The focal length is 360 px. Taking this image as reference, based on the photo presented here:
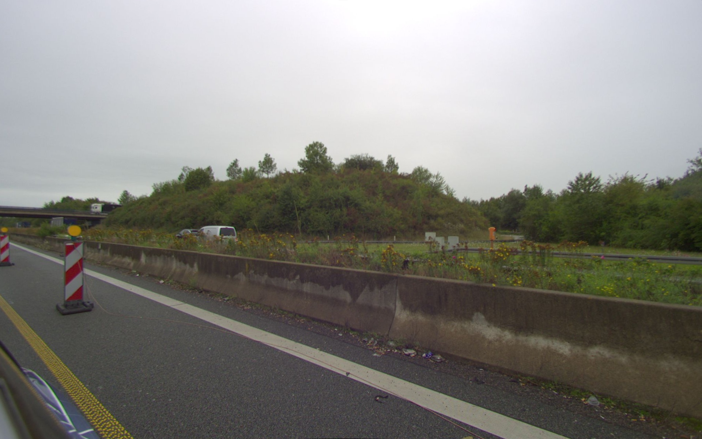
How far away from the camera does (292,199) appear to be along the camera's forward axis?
2308 inches

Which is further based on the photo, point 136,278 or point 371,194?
point 371,194

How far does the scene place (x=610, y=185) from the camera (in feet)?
120

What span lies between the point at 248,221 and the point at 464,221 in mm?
39331

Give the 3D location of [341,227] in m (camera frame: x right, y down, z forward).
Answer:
(-0.65, 1.40, 57.89)

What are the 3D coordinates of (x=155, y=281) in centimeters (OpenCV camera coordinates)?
(-510, 165, 980)

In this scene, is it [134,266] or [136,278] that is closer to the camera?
[136,278]

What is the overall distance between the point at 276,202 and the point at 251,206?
15.1 ft

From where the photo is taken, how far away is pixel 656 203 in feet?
100

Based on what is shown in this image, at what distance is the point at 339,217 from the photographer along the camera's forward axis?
57417mm

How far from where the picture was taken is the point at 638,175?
34.4m

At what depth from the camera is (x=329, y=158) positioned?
260 feet

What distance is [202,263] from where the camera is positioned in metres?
8.56

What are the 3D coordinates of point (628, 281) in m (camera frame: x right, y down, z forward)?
(2.64, 0.57, 3.41)

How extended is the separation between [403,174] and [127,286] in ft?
240

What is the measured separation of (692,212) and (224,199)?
6456cm

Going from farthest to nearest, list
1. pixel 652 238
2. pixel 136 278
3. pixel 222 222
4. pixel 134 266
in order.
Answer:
1. pixel 222 222
2. pixel 652 238
3. pixel 134 266
4. pixel 136 278

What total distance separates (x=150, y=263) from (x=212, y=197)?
69.2 meters

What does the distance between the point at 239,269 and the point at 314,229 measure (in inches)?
1957

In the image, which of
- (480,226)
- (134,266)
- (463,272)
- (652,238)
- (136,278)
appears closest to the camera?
(463,272)

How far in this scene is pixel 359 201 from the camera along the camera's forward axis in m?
61.8

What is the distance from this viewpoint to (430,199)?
2815 inches
